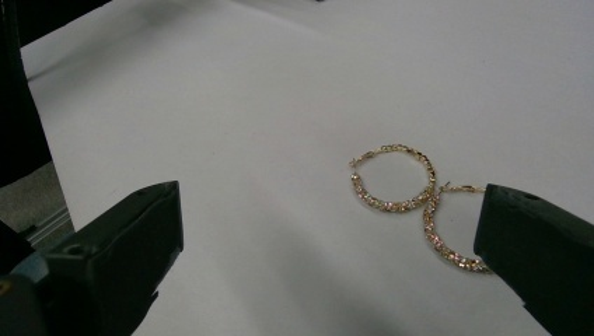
Operator: How far away from the viewer does the spot at [266, 157] sit in centimeters? Leave out the unit.
Robot: 19.6
Operator: How far away from the viewer does the spot at [384, 81] sit in centimeters? Leave out the unit.
Robot: 20.8
Operator: How far away from the viewer does the spot at [463, 95] sit in centimeters? Leave out the unit.
Robot: 18.3
Operator: How far away from the viewer does the spot at [188, 24] sit in centimeters? Leave out the unit.
Robot: 34.9
Operator: How far away from the viewer does the spot at [363, 81] sit in centimeters? Leave out the unit.
Robot: 21.4
Operator: How far away from the viewer does the spot at [160, 258] sit in centimeters? Leave out the unit.
Robot: 7.6
Operator: If I'm looking through this camera, how far away is the spot at [370, 53] in centimeters? Leave out the unit.
Robot: 23.0
